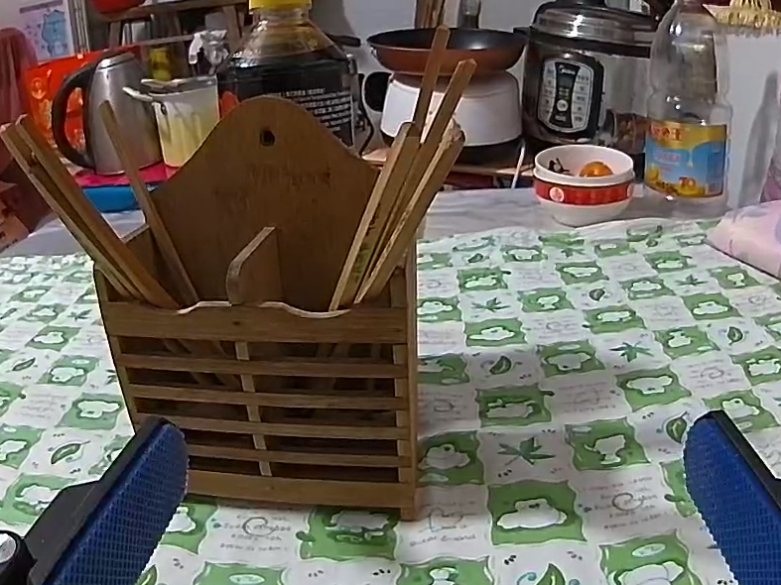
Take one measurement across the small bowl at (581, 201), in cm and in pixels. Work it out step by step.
Physical size ≈ 11.1 cm
Edge pixels: (534, 185), (632, 185)
Size in the image = 632 − 534 = 98 px
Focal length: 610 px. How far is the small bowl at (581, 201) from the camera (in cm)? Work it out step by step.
Depth = focal length × physical size / size in the image = 610 × 11.1 / 98 = 69.1 cm
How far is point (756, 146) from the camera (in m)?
0.756
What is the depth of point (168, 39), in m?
1.983
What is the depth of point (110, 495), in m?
0.074
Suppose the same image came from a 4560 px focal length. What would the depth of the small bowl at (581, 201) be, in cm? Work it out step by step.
Depth = focal length × physical size / size in the image = 4560 × 11.1 / 98 = 516.5 cm
